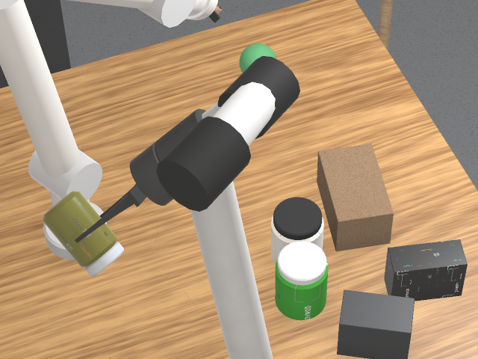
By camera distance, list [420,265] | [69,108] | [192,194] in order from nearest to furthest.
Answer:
[192,194]
[420,265]
[69,108]

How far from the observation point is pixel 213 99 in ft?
7.880

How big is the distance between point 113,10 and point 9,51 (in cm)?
172.6

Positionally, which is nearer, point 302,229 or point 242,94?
point 242,94

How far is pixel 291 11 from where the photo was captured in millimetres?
2539

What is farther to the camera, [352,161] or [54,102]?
[352,161]

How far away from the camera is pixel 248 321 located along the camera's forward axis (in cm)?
161.0

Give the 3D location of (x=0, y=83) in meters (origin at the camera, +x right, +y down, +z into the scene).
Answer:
(-0.562, -0.226, 3.201)

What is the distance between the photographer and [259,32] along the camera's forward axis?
2.505 m

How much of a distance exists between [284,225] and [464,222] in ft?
1.065

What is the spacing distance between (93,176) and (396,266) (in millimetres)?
480

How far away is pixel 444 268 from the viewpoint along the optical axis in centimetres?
206.6

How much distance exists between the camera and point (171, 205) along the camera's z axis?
225.3cm

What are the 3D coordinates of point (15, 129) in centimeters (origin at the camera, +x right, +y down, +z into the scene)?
(-38.9, -8.6, 236.3)

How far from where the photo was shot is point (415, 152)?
2318 mm

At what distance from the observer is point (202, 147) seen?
1.429 meters

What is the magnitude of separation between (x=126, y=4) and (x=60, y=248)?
0.471 metres
